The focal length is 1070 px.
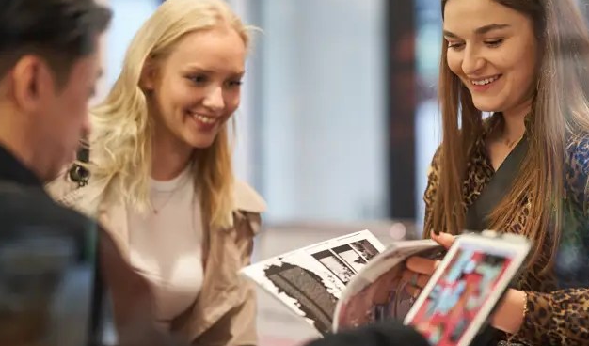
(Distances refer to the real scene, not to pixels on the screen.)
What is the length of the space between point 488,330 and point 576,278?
0.25 meters

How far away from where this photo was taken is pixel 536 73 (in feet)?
6.12

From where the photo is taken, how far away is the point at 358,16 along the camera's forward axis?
219 cm

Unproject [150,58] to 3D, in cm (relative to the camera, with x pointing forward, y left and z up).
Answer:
(185, 25, 20)

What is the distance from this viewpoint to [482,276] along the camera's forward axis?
1687mm

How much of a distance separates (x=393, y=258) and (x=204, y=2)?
22.1 inches

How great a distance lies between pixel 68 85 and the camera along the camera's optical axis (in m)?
1.59

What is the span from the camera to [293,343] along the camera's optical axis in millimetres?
1766

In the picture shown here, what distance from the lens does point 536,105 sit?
6.18 feet

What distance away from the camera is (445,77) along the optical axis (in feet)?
6.33

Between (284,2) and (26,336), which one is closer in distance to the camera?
(26,336)

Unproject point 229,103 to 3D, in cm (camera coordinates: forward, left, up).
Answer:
(193, 12, 12)

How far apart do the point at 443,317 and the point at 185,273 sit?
462mm

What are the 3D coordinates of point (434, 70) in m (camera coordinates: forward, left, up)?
(1.95, -0.25, 0.19)

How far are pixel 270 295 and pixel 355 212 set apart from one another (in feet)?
1.06

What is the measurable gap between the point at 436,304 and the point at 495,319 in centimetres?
17

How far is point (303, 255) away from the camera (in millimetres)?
1951

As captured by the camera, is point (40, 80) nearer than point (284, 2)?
Yes

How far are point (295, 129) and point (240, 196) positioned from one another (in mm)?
245

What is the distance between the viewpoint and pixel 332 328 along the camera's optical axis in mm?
1756
